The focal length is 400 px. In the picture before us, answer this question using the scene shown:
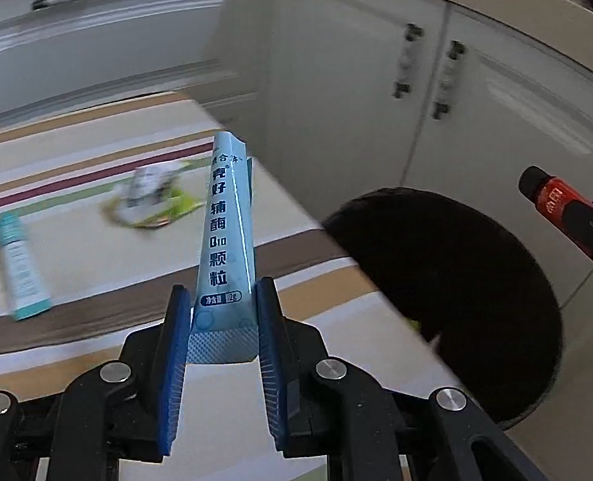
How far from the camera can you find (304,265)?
245mm

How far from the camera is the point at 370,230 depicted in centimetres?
42.8

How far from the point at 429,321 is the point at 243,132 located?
2.044ft

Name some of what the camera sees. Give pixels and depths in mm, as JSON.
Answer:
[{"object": "bin", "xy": [474, 281], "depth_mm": 443}, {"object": "teal tube", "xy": [20, 274], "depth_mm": 197}, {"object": "light blue sachet", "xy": [225, 255], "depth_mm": 125}, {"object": "red bottle", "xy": [552, 193], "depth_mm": 190}]

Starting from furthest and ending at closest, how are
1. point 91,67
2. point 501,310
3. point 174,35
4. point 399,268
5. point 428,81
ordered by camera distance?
point 174,35, point 91,67, point 428,81, point 399,268, point 501,310

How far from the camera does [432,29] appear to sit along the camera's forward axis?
0.480 meters

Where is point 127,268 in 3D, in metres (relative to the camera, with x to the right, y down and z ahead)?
(-0.102, 0.019, 0.224)

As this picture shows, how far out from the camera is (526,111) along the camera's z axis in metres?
0.427

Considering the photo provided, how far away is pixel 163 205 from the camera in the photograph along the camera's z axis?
24.4 centimetres

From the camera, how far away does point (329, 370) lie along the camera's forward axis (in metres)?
0.084

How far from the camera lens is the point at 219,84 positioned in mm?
773

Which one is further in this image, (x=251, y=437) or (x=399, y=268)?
(x=399, y=268)

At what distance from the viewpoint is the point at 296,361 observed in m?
0.090

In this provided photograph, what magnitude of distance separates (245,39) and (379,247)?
54.4cm

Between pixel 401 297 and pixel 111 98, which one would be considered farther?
pixel 111 98

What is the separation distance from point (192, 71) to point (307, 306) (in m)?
0.650

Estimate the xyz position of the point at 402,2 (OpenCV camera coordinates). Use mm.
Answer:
(173, -340, 494)

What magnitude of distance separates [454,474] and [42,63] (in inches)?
28.35
